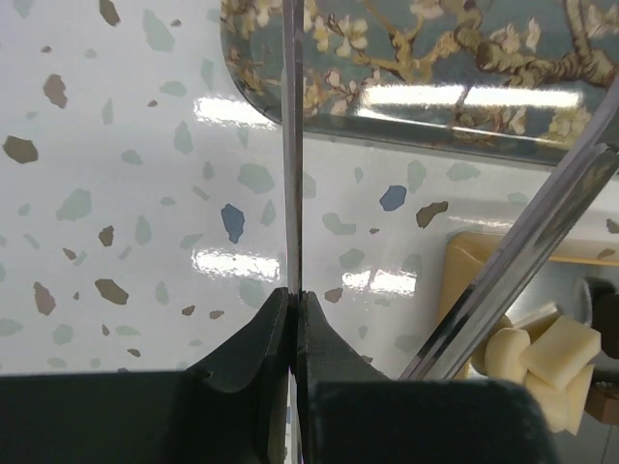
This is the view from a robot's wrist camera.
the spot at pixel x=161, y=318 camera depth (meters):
0.223
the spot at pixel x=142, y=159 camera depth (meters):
0.205
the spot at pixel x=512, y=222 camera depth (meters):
0.205
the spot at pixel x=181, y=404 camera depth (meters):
0.033
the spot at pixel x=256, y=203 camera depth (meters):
0.207
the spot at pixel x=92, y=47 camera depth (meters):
0.194
